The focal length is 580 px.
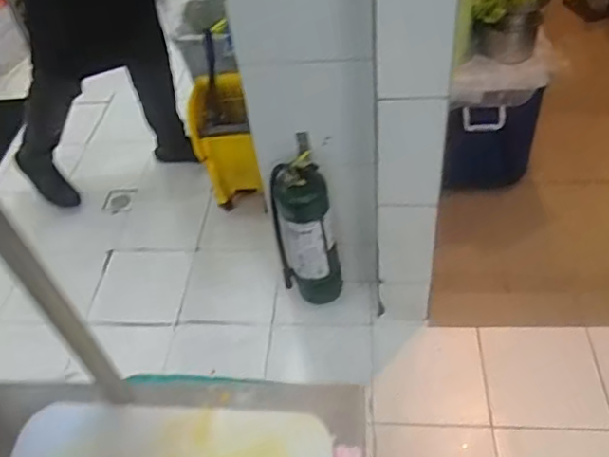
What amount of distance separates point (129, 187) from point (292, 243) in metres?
1.053

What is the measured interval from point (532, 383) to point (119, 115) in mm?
1664

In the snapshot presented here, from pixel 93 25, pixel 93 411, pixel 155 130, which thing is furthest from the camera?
pixel 155 130

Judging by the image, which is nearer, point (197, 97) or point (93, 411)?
point (93, 411)

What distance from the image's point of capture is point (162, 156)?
7.471 feet

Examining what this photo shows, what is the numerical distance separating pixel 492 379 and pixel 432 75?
88.1 cm

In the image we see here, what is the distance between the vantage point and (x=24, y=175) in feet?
7.107

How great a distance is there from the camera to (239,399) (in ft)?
2.241

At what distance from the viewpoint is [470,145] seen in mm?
2079

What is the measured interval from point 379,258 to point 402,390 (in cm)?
36.2

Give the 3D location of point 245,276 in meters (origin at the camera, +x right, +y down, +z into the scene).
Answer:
(-0.193, 0.156, 1.891)

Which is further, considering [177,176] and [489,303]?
[177,176]

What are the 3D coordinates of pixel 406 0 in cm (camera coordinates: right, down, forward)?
(17.7, -39.6, 100.7)

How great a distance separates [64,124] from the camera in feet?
6.735

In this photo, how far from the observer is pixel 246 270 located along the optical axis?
1.907 metres

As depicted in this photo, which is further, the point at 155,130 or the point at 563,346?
the point at 155,130

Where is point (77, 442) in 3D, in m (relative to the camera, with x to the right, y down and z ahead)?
(-0.239, 0.225, 0.611)

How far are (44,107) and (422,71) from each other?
54.56 inches

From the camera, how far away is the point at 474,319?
201.6cm

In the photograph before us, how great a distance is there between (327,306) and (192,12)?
1.280 metres

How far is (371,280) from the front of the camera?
171.9cm

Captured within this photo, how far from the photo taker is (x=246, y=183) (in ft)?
6.810

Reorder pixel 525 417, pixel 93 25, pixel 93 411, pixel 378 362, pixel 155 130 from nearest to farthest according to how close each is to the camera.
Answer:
pixel 93 411 < pixel 525 417 < pixel 378 362 < pixel 93 25 < pixel 155 130
